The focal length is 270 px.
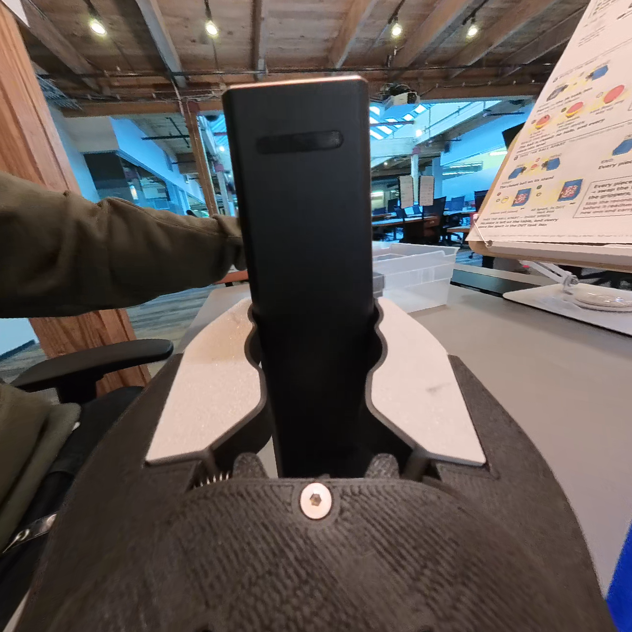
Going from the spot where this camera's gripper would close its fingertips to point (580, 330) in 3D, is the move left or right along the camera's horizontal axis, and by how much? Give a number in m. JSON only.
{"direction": "right", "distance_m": 0.340}

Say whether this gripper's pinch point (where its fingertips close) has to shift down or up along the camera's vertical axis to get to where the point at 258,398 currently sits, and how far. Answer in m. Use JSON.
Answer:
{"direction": "down", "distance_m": 0.031}

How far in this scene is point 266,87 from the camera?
8.0 centimetres

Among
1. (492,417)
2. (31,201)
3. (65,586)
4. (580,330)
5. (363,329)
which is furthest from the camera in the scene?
(580,330)

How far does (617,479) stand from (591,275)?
326.4cm

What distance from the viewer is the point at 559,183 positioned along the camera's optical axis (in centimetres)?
36.7

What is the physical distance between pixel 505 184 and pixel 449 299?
0.210 m

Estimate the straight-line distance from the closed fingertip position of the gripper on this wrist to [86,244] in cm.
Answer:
34.4

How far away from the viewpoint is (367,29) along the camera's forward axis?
3.849m

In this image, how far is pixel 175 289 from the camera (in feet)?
1.404

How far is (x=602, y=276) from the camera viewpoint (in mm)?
2282

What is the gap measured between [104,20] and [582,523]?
5.411 m

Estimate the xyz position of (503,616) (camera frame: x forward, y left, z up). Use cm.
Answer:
(3.8, -2.7, -4.3)

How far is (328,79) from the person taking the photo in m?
0.080

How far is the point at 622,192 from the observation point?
0.302m

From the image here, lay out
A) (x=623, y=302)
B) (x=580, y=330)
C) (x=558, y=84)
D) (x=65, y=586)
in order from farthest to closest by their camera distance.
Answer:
(x=558, y=84)
(x=623, y=302)
(x=580, y=330)
(x=65, y=586)

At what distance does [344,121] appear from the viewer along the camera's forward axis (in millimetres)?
83

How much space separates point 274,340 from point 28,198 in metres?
0.377

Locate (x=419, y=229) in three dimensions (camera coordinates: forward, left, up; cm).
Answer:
(348.3, -136.4, 113.5)

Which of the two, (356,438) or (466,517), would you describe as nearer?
(466,517)

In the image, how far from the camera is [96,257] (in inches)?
13.11

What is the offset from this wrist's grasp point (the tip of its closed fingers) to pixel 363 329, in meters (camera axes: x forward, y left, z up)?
(-0.036, -0.019, -0.013)

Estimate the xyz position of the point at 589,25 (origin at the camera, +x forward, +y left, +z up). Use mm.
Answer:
(407, -421, 446)

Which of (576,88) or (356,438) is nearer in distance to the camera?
(356,438)

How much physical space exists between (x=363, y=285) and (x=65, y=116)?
6413 mm

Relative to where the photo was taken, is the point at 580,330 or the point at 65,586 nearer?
the point at 65,586

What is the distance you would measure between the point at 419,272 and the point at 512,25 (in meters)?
6.030
